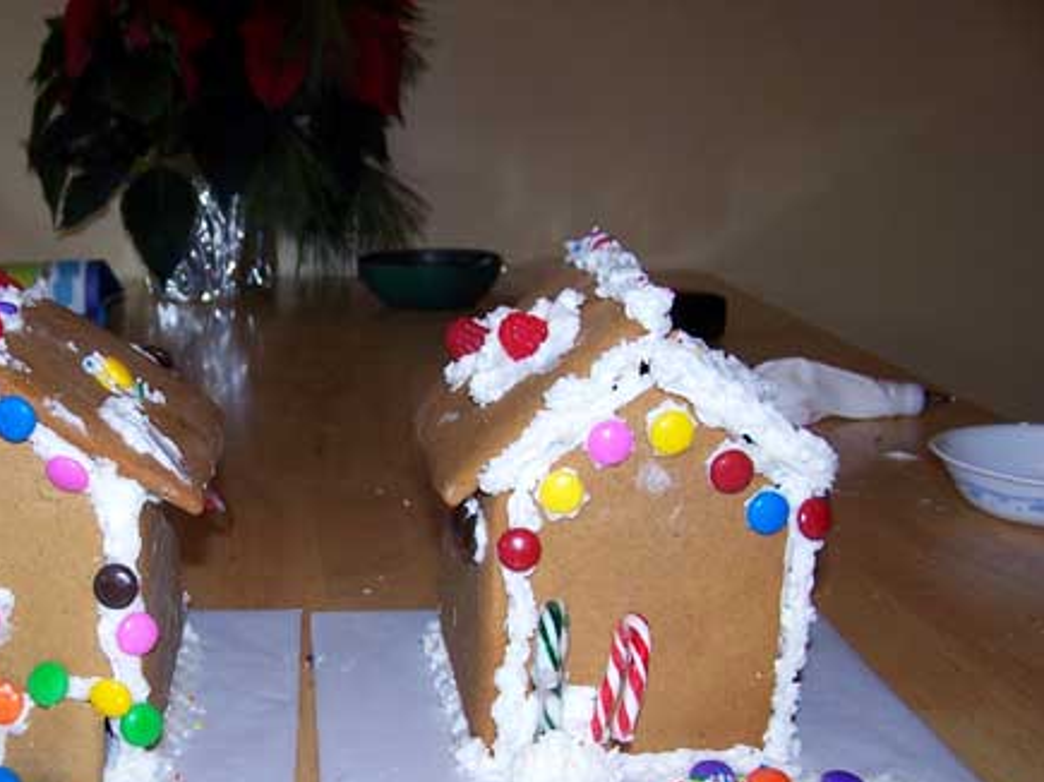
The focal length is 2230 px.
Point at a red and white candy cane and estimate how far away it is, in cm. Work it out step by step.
Pixel: (622, 682)
Opposite edges: (603, 742), (639, 615)
Span in the image = sqrt((639 - 603)^2 + (742 - 615)^2) = 132 px
True span: about 4.3 cm
Distance from the camera = focal length * true span / span in the image = 2230 * 4.3 / 132 = 72.6 cm
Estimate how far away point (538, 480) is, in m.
0.701
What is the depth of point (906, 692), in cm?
78.3
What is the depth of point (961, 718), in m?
0.762
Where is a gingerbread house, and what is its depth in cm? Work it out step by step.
Pixel: (618, 521)
Opposite edges: (570, 248), (685, 747)
Span in the image = sqrt((685 - 570)^2 + (747 - 248)^2) = 512 px
True span: about 16.4 cm
Distance from the camera = focal length * true span / span in the image = 2230 * 16.4 / 512 = 71.4 cm
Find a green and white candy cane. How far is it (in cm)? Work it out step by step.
Pixel: (550, 665)
Opposite edges: (538, 737), (553, 600)
Span in the image = sqrt((553 - 538)^2 + (737 - 600)^2) = 138 px
True span: about 4.4 cm
Distance from the camera = focal length * true span / span in the image = 2230 * 4.4 / 138 = 71.1 cm
